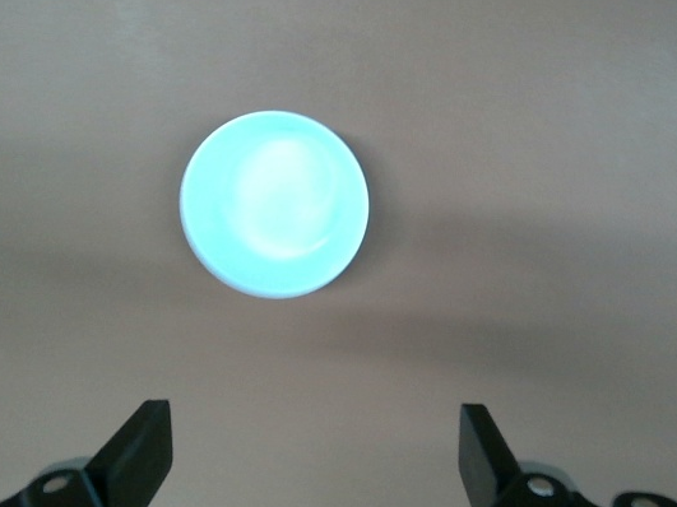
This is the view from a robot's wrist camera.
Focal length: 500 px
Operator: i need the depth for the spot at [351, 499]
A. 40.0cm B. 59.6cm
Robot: A
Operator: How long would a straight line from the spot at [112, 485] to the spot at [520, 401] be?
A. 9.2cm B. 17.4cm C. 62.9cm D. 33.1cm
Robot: D
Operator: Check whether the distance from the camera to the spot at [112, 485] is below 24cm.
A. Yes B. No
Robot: A
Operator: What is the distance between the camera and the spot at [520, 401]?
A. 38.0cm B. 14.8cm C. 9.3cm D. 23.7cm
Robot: A
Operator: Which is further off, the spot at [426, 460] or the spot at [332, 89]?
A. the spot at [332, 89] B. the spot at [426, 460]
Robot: B
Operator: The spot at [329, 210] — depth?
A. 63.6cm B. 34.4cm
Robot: B
